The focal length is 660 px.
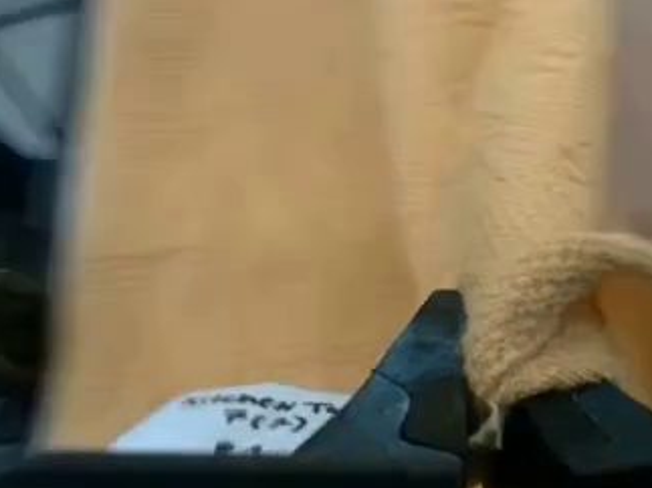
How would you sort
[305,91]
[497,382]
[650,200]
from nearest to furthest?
[497,382]
[650,200]
[305,91]

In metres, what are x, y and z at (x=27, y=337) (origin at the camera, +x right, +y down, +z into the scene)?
(-0.135, 0.042, 0.319)

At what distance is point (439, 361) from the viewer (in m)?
0.076

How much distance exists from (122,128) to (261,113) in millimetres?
89

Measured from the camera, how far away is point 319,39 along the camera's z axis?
38.7cm

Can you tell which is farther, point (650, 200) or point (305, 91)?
point (305, 91)

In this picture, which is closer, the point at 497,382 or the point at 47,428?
the point at 497,382

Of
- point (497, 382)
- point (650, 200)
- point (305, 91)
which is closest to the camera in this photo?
point (497, 382)

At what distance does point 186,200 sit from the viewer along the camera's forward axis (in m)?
0.358

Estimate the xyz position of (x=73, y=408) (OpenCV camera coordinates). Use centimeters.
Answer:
(-11.3, 7.4, 31.6)

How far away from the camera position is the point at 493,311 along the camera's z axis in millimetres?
88

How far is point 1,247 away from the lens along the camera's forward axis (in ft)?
1.166

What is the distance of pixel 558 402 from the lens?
2.62 inches

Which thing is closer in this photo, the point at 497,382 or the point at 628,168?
the point at 497,382

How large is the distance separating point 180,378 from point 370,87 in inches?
6.99

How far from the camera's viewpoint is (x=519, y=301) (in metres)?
0.088

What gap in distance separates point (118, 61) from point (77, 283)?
6.23 inches

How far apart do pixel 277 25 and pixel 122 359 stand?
8.50 inches

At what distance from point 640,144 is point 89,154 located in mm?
303

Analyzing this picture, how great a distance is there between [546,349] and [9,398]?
0.301 metres

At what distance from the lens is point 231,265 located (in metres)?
0.328

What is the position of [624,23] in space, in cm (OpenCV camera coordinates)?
(15.9, -11.8, 32.8)

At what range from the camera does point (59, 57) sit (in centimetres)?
46.1
